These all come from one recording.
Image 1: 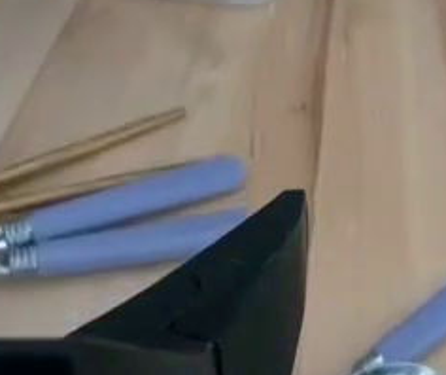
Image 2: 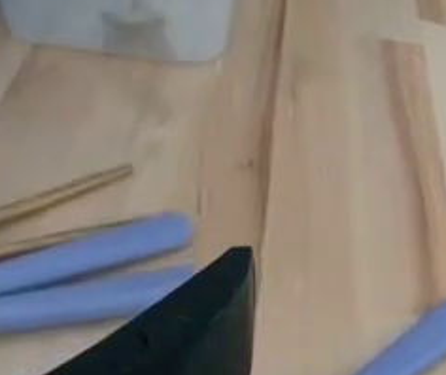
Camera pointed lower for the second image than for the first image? no
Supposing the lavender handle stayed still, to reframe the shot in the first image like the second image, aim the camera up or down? up
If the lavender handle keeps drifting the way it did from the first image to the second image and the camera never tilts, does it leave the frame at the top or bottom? bottom
